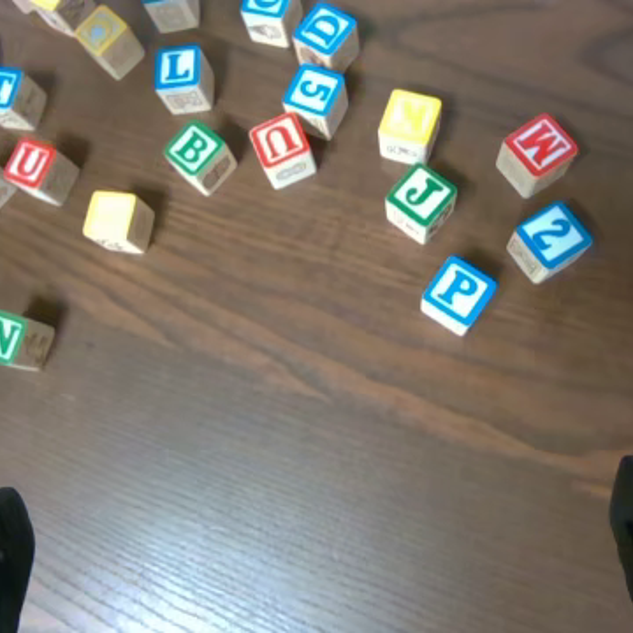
The side-to-side move that centers the gripper on the yellow-faced cube seen at [412, 115] is 62 millimeters right.
In the wrist camera frame, the gripper points at the yellow-faced cube seen at [412, 115] by going up.
In the gripper's forward direction, the gap from the tips to the yellow-faced cube seen at [412, 115] measures 280 millimeters.
